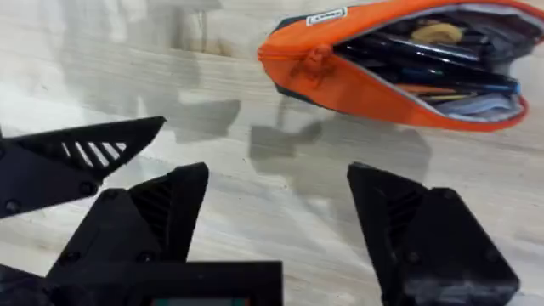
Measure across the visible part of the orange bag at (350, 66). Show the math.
True span ≈ 21.5 cm
Edges: (263, 66), (509, 66)
Apparent span = 509 − 263 = 246 px
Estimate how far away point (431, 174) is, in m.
0.33
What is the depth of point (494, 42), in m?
0.28
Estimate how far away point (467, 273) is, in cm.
10.1
